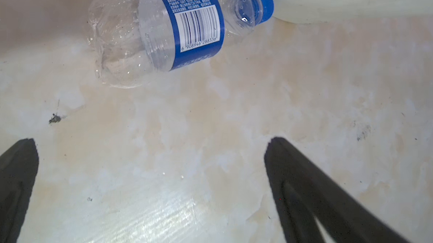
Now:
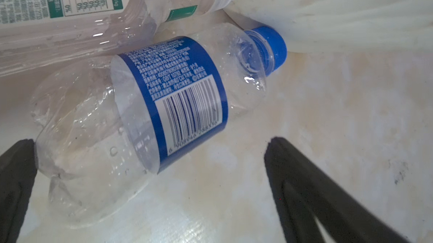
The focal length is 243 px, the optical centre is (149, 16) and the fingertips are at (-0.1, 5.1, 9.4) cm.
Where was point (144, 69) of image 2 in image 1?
out of view
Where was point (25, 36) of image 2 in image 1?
out of view
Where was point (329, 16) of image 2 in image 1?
out of view
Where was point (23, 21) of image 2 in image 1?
out of view
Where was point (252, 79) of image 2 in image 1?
[245, 20]
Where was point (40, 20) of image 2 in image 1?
out of view
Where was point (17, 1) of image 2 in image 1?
out of view
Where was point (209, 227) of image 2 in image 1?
[203, 135]
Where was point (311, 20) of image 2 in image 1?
out of view
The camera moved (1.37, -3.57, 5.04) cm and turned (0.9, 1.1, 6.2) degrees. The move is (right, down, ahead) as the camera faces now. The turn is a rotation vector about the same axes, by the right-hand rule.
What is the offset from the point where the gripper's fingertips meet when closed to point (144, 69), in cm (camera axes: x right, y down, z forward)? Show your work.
Same point in image 1: out of view, so can't triangulate
Depth by eye ≈ 11.6 cm
Right of the camera = (x − centre x) × depth ÷ focal length = (144 − 149) × 11.6 ÷ 243 = -0.2 cm
Down from the camera = (y − centre y) × depth ÷ focal length = (69 − 16) × 11.6 ÷ 243 = 2.5 cm
Offset = (right, down, depth) − fingertips = (-0.2, 2.5, 11.6) − (-0.1, 5.1, 9.4) = (-0.1, -2.6, 2.2) cm
Between the fingers? no
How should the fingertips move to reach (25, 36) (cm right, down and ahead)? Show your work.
Same point in image 1: out of view, so can't triangulate
Depth by eye ≈ 9.6 cm
Right of the camera = (x − centre x) × depth ÷ focal length = (25 − 149) × 9.6 ÷ 243 = -4.9 cm
Down from the camera = (y − centre y) × depth ÷ focal length = (36 − 16) × 9.6 ÷ 243 = 0.8 cm
Offset = (right, down, depth) − fingertips = (-4.9, 0.8, 9.6) − (-0.1, 5.1, 9.4) = (-4.8, -4.3, 0.2) cm
Between the fingers? no
